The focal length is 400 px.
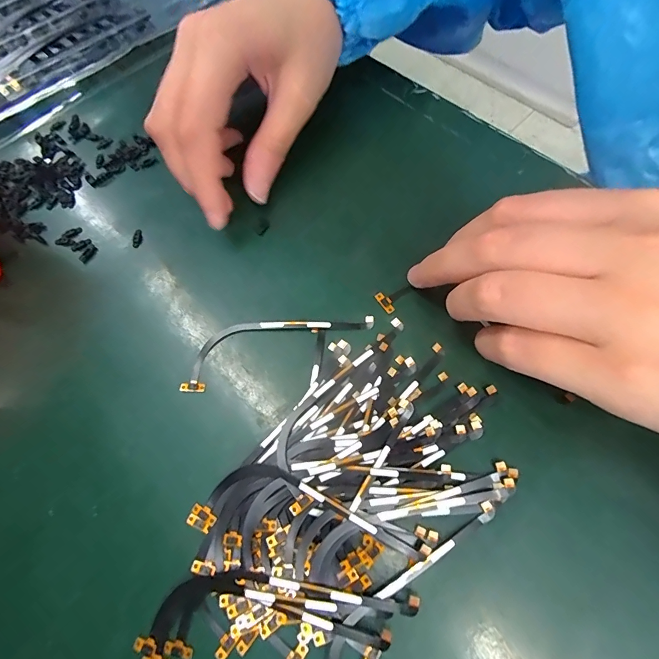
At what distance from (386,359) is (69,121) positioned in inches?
9.65

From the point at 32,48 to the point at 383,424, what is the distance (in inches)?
12.55

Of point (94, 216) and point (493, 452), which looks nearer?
point (493, 452)

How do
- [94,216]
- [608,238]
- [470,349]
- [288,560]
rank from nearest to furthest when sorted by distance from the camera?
[608,238]
[288,560]
[470,349]
[94,216]

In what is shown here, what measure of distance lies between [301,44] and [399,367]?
0.507 feet

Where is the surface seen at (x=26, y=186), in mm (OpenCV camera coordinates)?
(-170, -80, 223)

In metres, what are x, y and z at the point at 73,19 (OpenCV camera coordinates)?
(-0.171, -0.207, 0.265)

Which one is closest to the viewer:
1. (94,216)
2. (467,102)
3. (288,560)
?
(288,560)

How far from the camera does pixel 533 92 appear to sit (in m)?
1.13

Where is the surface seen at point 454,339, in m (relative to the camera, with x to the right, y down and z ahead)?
(0.054, 0.004, 0.171)

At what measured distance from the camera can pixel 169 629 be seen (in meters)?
0.14

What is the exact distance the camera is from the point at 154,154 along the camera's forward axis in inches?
8.97

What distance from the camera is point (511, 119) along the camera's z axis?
1.15 metres

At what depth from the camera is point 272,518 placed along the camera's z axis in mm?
147

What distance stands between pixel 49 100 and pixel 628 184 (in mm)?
343

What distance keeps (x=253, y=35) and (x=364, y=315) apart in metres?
0.13

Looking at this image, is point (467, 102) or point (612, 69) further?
point (467, 102)

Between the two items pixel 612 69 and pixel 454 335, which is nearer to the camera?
pixel 454 335

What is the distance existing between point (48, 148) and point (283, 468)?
0.23 meters

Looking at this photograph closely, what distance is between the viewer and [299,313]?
18.3cm

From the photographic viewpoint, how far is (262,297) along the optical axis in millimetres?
187

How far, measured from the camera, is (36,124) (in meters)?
0.25

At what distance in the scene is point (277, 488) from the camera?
0.491 feet
